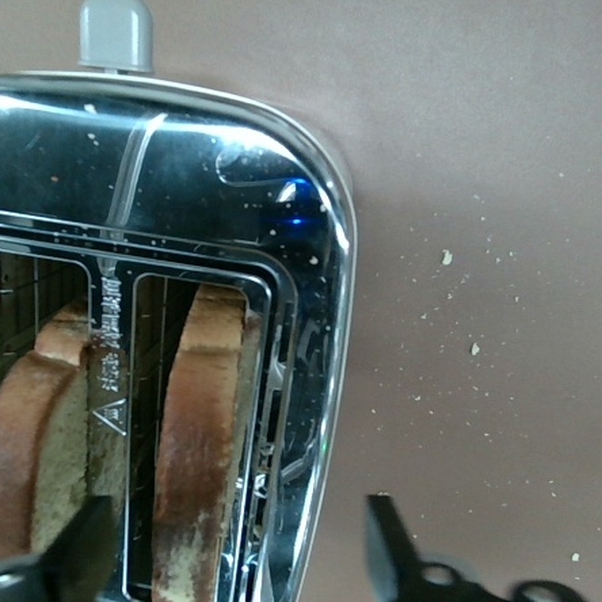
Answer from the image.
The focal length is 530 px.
> Going to the toaster located at (113, 187) after the bread slice located at (209, 389), would the gripper head left or right?
left
> For a vector drawn from the toaster located at (113, 187) to the bread slice located at (209, 389) in image coordinates, does its horizontal component point left or right?
right
> Rotate this image 180 degrees: would the toaster located at (113, 187) then appear lower than the bread slice located at (209, 389)?
yes
